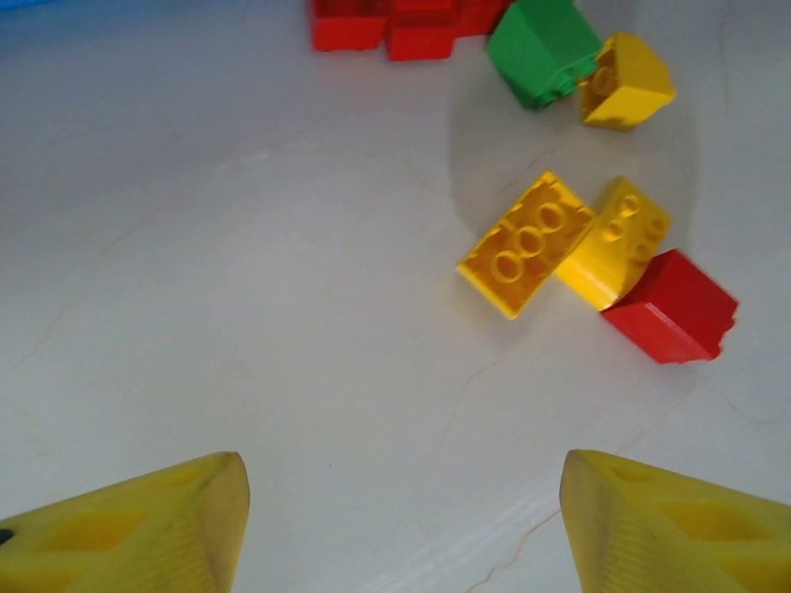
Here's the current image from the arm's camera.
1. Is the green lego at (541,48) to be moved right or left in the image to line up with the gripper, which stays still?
left
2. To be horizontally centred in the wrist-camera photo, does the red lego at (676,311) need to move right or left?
left
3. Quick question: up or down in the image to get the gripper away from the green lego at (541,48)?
down
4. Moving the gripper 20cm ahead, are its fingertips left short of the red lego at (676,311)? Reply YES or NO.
NO
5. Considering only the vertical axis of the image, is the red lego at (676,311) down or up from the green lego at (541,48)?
down
